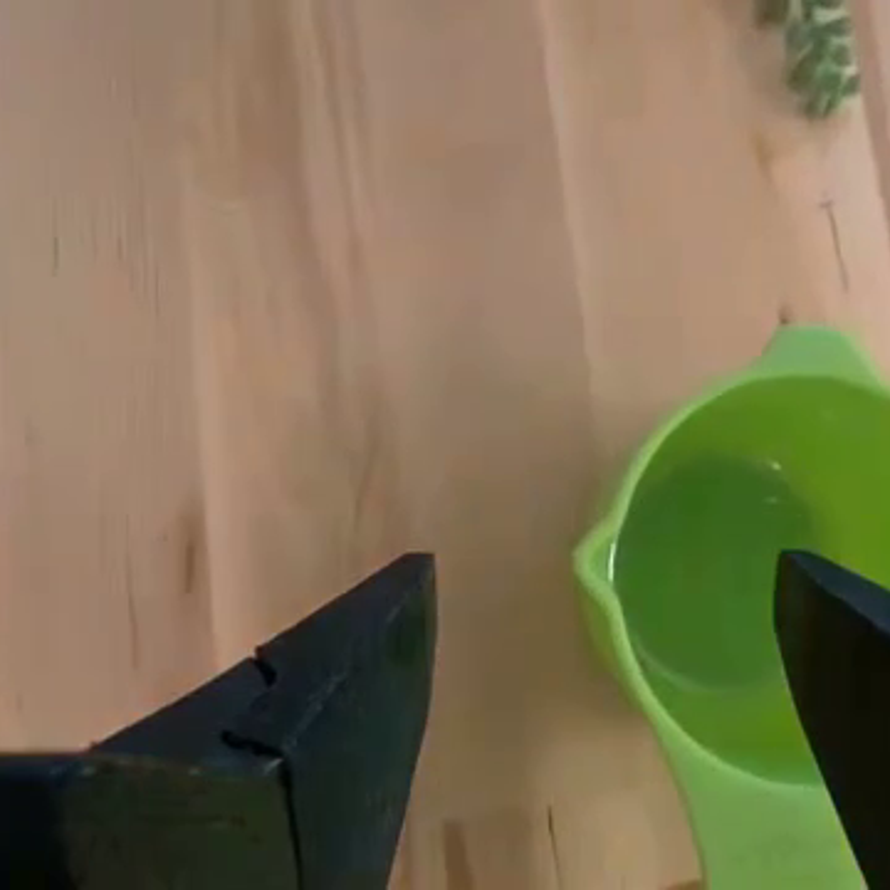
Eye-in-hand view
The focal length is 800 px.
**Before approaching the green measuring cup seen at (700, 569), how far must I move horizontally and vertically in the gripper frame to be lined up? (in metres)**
0.028 metres to the right / 0.039 metres down

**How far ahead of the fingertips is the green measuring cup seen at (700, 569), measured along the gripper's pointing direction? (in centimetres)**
7.3 centimetres

